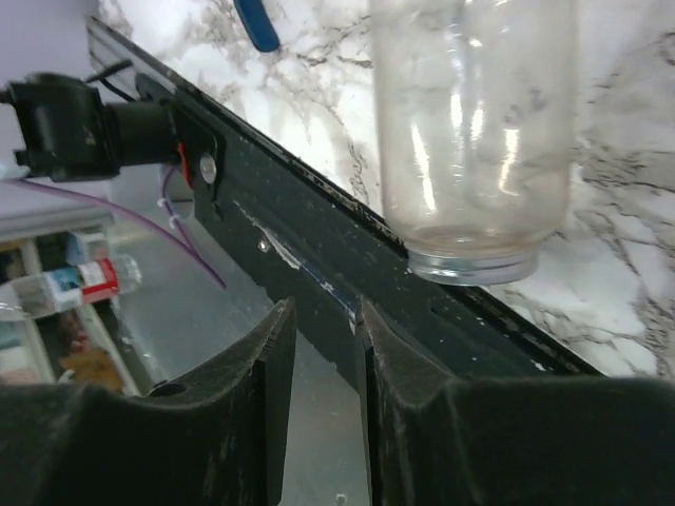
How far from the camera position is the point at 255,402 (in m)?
0.082

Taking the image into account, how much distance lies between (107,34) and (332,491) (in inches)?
24.05

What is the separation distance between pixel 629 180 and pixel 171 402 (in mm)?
175

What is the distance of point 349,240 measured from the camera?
286 mm

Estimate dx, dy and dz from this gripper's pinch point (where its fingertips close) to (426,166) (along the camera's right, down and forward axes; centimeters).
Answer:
(5.2, -6.8, 7.4)

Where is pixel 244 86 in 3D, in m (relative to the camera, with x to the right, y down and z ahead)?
(-0.078, -0.137, 0.333)

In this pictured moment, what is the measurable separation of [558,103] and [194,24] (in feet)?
1.078

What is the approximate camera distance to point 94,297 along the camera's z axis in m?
0.634

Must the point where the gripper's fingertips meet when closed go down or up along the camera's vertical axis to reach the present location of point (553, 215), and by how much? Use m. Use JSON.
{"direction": "up", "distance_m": 0.037}

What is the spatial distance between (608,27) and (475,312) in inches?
5.52

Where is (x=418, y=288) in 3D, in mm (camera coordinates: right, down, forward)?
(47, 20, 252)

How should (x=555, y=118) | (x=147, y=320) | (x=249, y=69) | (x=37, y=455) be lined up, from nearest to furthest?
1. (x=37, y=455)
2. (x=555, y=118)
3. (x=249, y=69)
4. (x=147, y=320)

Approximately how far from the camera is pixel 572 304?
185 millimetres

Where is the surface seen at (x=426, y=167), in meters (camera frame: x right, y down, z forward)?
(0.046, -0.048, 0.223)

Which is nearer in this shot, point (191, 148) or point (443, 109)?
point (443, 109)

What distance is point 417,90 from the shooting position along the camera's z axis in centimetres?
21.7

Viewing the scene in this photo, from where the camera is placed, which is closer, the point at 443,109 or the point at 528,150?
the point at 528,150

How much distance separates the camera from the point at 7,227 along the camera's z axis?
628 millimetres

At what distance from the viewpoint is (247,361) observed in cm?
9.1

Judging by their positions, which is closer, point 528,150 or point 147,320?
point 528,150

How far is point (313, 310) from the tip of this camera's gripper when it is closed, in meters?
0.188

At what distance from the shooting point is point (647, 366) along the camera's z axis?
0.169 metres

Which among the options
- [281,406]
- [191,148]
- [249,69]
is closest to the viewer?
[281,406]

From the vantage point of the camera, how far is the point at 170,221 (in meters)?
0.506

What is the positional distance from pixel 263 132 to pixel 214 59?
9.1 centimetres

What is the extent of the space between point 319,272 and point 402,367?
235 mm

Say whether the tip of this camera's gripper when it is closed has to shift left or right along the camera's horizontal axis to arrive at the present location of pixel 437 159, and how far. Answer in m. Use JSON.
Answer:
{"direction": "right", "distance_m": 0.056}
